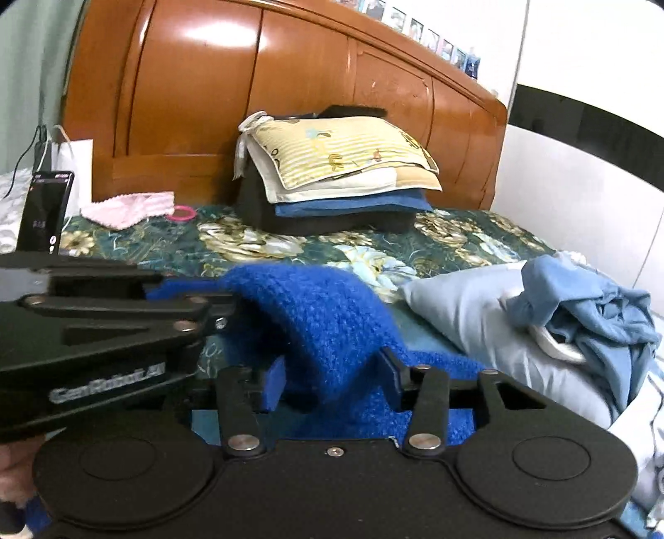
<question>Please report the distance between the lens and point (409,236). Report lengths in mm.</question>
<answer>About 784 millimeters.</answer>
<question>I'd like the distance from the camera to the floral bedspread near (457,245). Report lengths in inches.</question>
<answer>About 33 inches.</answer>
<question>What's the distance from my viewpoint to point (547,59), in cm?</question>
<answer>About 117 centimeters.</answer>
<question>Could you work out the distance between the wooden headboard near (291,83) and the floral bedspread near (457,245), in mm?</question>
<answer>About 615 millimeters.</answer>
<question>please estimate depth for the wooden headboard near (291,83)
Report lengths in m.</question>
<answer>About 0.63 meters.</answer>
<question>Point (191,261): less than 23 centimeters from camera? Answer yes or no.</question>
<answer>No.</answer>
